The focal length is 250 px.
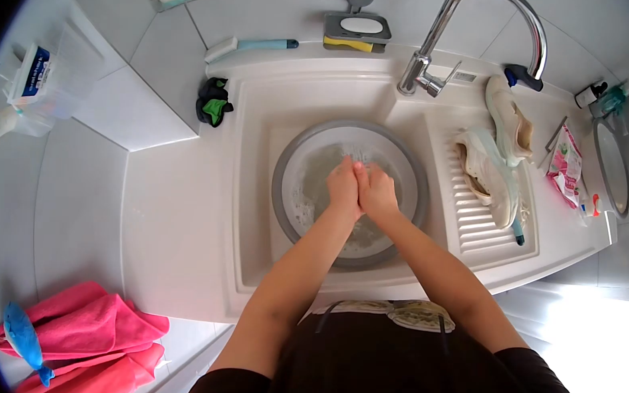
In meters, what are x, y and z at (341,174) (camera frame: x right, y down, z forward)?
(0.048, -0.039, 0.437)

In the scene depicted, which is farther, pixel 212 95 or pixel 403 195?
pixel 403 195

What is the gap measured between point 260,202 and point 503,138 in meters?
0.67

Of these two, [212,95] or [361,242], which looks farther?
[361,242]

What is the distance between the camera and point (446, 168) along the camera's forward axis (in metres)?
0.53

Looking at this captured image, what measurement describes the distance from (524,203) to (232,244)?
735 millimetres

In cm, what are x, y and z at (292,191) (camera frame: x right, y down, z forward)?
(-5.6, -1.4, 63.5)

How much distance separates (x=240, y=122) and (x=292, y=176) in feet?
0.66

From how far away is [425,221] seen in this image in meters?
0.55

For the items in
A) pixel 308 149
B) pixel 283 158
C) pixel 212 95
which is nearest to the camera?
pixel 212 95

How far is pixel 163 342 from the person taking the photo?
1.766ft

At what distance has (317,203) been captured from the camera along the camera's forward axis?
63.4 cm

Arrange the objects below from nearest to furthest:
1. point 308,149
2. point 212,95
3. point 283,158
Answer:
point 212,95, point 283,158, point 308,149

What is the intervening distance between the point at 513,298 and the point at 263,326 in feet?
5.20

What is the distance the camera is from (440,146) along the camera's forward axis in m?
0.55

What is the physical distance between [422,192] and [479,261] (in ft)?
0.76

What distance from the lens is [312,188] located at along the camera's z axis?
644 millimetres

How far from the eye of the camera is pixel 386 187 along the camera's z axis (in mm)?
419

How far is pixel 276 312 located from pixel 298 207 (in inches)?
13.77

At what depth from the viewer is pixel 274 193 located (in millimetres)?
588

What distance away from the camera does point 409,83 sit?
0.51 meters

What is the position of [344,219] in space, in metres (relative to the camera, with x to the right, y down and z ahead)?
(0.051, 0.039, 0.410)
